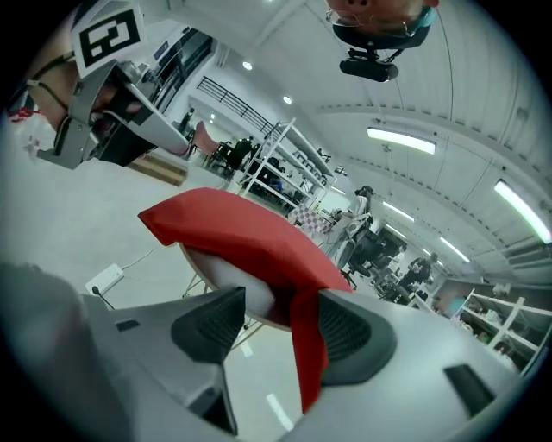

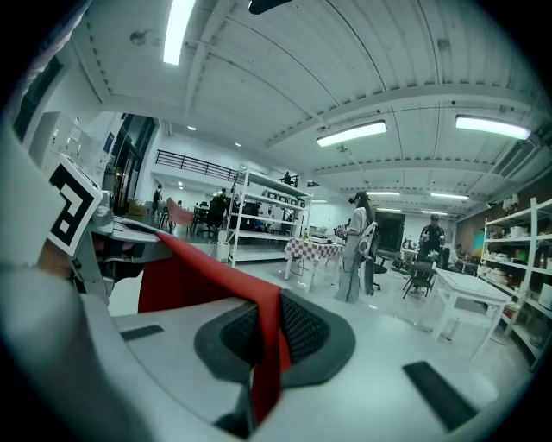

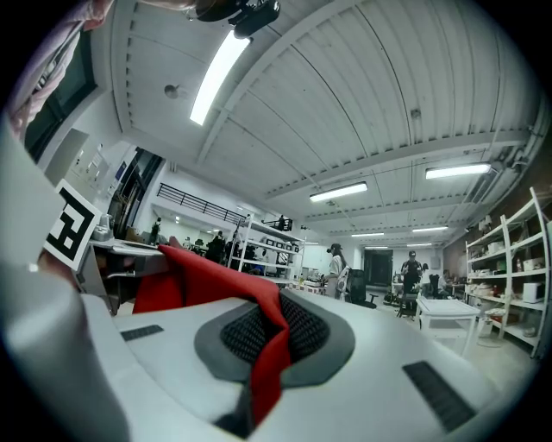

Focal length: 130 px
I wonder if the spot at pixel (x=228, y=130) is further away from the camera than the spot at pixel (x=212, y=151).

no

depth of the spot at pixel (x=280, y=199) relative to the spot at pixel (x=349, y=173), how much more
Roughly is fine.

My estimate is 6 ft.

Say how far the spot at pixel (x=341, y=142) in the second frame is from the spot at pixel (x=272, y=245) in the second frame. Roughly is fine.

11 ft

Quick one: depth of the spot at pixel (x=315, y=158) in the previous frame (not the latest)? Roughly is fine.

I'd say 11 ft.

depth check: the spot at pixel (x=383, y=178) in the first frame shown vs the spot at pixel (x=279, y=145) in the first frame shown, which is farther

The spot at pixel (x=383, y=178) in the first frame shown is the more distant one.

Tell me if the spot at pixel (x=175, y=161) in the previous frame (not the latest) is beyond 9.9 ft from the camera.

yes

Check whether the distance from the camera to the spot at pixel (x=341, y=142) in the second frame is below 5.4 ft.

no

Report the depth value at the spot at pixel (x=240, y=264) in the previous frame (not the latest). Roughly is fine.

Roughly 9 ft.

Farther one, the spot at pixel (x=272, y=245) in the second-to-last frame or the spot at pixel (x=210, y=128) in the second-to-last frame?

The more distant is the spot at pixel (x=272, y=245) in the second-to-last frame.

